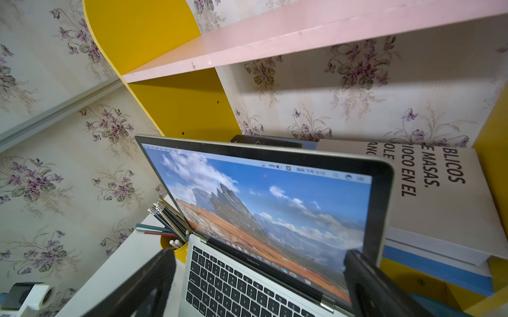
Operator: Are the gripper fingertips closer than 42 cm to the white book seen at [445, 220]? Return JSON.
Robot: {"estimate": true}
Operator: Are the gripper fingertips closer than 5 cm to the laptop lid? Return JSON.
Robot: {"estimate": false}
